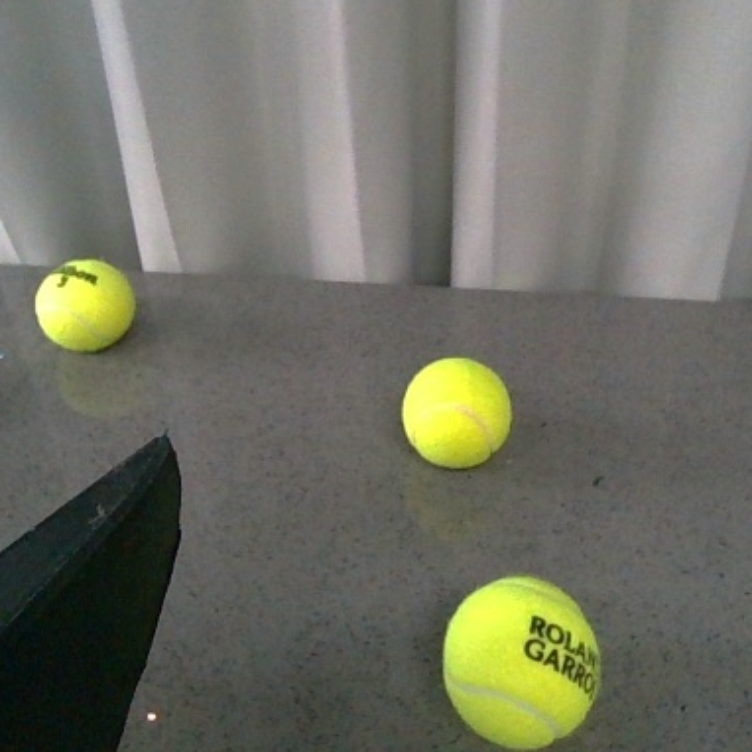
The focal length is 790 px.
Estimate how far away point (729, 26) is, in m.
0.56
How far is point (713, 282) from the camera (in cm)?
67.5
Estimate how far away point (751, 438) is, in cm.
52.5
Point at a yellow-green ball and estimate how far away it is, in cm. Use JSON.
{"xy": [518, 652], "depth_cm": 31.6}
